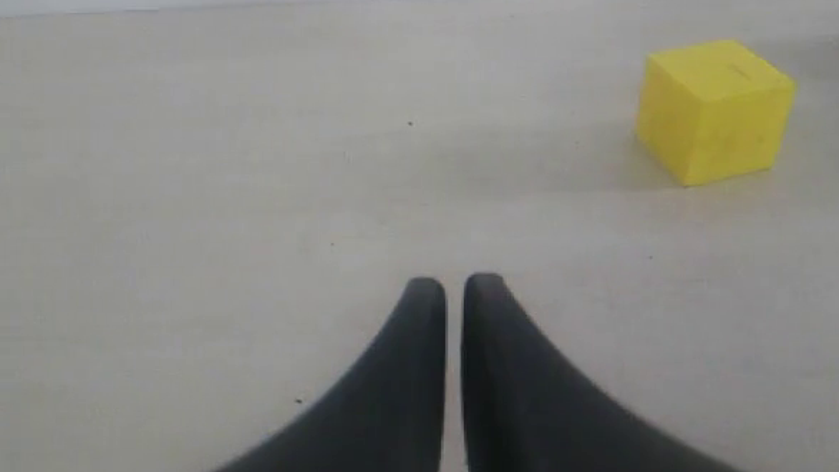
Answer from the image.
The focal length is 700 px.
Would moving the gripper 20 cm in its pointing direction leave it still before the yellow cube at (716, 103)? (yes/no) Yes
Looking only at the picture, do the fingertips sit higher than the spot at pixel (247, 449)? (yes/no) Yes
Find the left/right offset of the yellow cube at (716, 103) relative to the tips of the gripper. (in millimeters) 138 mm to the right
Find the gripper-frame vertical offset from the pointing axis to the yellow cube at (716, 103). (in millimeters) 29 mm down
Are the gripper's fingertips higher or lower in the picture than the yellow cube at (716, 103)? Lower
